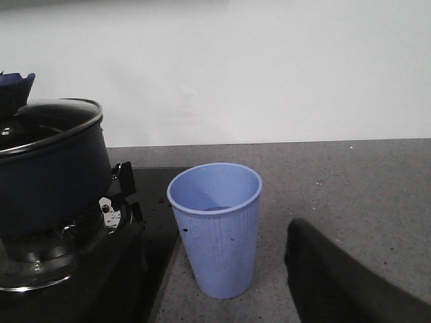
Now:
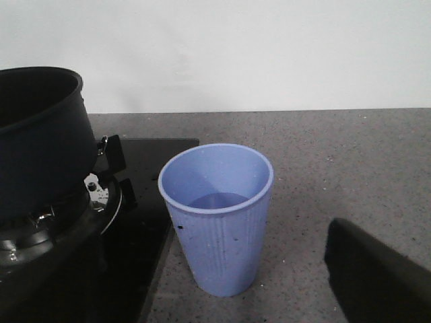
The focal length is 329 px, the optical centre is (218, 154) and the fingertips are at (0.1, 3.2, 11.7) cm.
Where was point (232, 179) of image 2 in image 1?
[229, 193]
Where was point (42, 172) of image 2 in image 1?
[69, 188]
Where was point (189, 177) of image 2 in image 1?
[192, 191]
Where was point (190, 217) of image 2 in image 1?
[194, 219]
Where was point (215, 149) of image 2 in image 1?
[214, 167]
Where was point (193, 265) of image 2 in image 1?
[196, 267]
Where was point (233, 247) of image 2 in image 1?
[230, 248]
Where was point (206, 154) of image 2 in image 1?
[207, 171]
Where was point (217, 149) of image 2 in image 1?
[216, 167]
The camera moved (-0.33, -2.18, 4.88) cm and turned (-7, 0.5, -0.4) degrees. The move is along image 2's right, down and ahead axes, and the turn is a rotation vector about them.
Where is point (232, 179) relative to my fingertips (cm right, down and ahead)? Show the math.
Match in image 1: (229, 193)
Lens distortion: small
Without the rotation = (229, 193) rotated by (7, -0.5, 0.4) degrees = (226, 153)
Disparity in y = 153 − 179 = -26 px
Pixels from centre = 153 − 154 = -1 px
Depth = (focal length × move down − pixels from centre × move ahead) ÷ disparity = (329 × (-2.18) − (-1) × 4.88) ÷ (-26) = (-717.22 − (-4.88)) ÷ (-26) = -712.34 ÷ (-26) = 27.4 cm
Right of the camera = (x − centre x) × depth ÷ focal length = (232 − 218) × 27.4 ÷ 329 = 1.2 cm
Down from the camera = (y − centre y) × depth ÷ focal length = (179 − 154) × 27.4 ÷ 329 = 2.1 cm
From the fingertips = (right, down, depth) − fingertips = (1.2, 2.1, 27.4) − (0.1, 3.2, 11.7) = (1.1, -1.1, 15.7) cm
If I closed now, would that point be between the fingertips? no
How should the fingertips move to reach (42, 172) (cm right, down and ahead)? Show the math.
Match in image 1: (69, 188)
Lens distortion: small
Without the rotation = (69, 188) rotated by (7, -0.5, 0.4) degrees = (66, 147)
Disparity in y = 147 − 172 = -25 px
Pixels from centre = 147 − 154 = -7 px
Depth = (focal length × move down − pixels from centre × move ahead) ÷ disparity = (329 × (-2.18) − (-7) × 4.88) ÷ (-25) = (-717.22 − (-34.16)) ÷ (-25) = -683.06 ÷ (-25) = 27.3 cm
Right of the camera ≈ -14.4 cm
Down from the camera ≈ 1.5 cm
From the fingertips = (right, down, depth) − fingertips = (-14.4, 1.5, 27.3) − (0.1, 3.2, 11.7) = (-14.5, -1.7, 15.6) cm
If I closed now, would that point be between the fingertips? no
